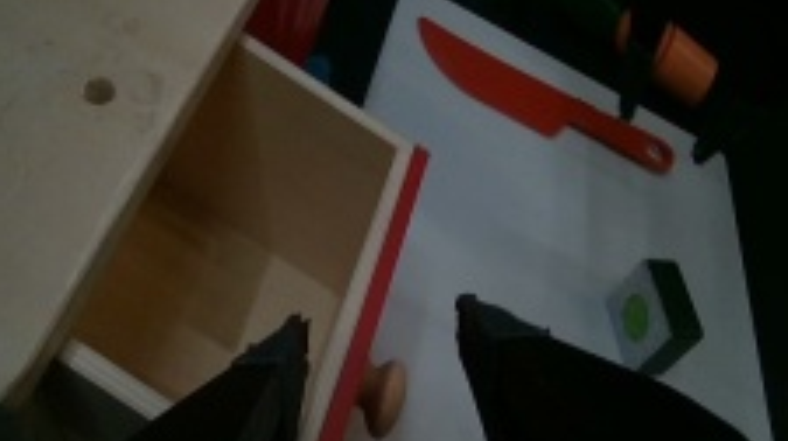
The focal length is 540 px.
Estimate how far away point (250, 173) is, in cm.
22.2
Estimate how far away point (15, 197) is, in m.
0.13
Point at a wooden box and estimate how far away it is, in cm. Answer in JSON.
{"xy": [82, 127], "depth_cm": 14.1}
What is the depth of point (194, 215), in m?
0.24
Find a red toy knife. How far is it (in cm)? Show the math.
Position in the image: (537, 92)
Endpoints: (421, 43), (667, 170)
Size in pixels = √((667 - 421)² + (170 - 43)²) = 277 px
Physical size ≈ 17.8 cm
Depth = focal length · physical size / size in pixels = 540 · 17.8 / 277 = 34.7 cm
